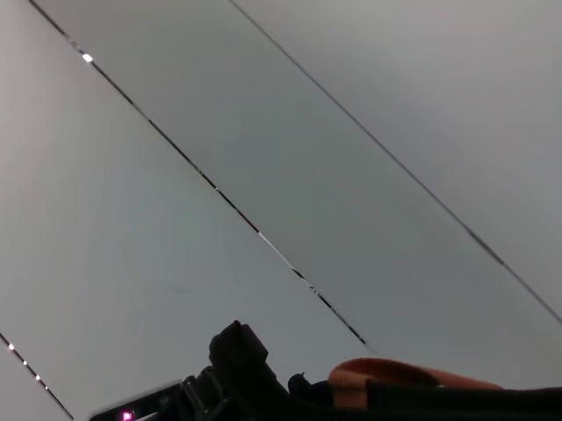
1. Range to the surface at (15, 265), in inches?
32.4
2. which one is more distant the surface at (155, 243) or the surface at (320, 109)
surface at (155, 243)
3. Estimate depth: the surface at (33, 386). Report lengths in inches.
30.3
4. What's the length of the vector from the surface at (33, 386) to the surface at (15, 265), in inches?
7.3
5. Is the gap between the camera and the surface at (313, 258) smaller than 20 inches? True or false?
False
